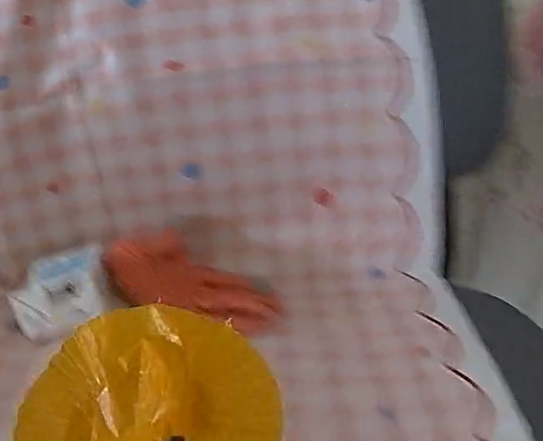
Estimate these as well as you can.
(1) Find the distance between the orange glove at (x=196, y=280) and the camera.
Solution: Around 16.1 inches.
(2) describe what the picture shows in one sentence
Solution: A blurry view of a table with a pink and white checked, scallop-edged cover, holding an orange glove-like item, a small white and blue item and a shiny round yellow object, with grey chair-like shapes at the right.
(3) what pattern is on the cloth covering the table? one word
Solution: gingham
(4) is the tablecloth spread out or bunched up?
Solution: spread out flat
